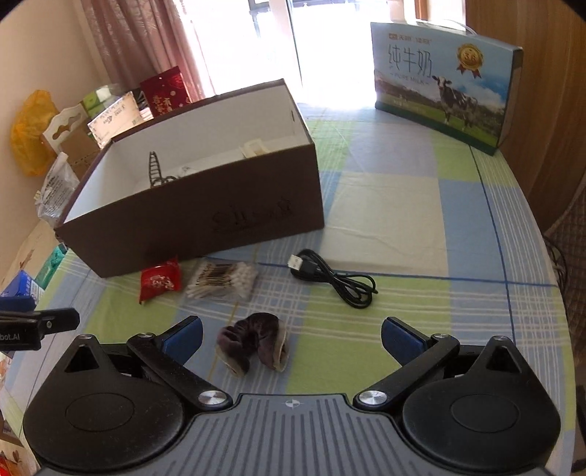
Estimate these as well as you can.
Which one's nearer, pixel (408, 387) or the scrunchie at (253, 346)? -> pixel (408, 387)
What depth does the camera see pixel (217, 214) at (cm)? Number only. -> 28.8
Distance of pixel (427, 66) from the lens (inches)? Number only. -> 13.8
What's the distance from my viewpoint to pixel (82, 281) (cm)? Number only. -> 35.5
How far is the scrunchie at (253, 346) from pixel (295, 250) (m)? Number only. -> 0.130
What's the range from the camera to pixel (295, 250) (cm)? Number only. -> 32.1
